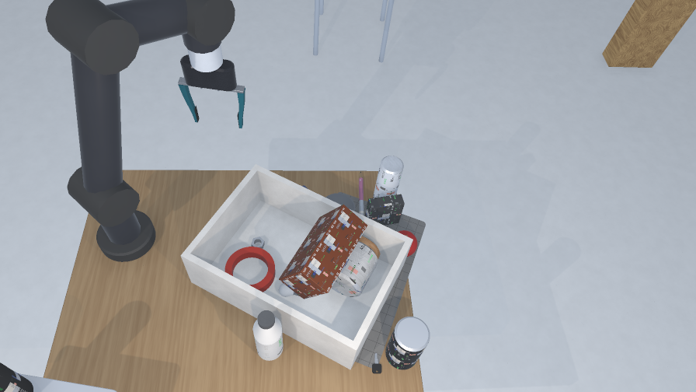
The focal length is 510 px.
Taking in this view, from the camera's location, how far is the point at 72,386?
82.5 centimetres

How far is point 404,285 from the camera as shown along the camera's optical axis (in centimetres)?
110.7

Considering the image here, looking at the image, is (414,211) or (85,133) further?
(414,211)

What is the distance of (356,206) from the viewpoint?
3.986ft

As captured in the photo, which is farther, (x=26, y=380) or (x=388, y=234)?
(x=388, y=234)

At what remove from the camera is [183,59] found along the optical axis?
0.967 m

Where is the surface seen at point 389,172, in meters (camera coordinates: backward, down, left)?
(-1.114, -0.052, -0.091)

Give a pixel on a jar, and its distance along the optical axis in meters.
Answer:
(357,269), 1.022 meters

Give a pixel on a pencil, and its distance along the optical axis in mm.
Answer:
[361, 194], 1223 mm

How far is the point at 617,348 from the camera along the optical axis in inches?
80.75

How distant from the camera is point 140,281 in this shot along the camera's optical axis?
106.2 cm

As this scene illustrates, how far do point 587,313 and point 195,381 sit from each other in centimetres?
175.0

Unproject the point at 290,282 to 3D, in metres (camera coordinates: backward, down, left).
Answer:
(-0.984, 0.168, 0.111)

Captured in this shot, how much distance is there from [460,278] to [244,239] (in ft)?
4.214

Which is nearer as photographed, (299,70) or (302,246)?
(302,246)

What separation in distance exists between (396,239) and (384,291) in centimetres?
12.3

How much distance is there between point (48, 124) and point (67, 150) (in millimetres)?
210

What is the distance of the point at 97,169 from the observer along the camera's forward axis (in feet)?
2.918

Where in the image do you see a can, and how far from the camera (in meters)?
[388,176], 1.123 meters

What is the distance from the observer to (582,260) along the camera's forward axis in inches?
89.44

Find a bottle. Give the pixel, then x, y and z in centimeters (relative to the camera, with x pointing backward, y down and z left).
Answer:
(268, 336), at (-89.5, 24.8, 14.1)
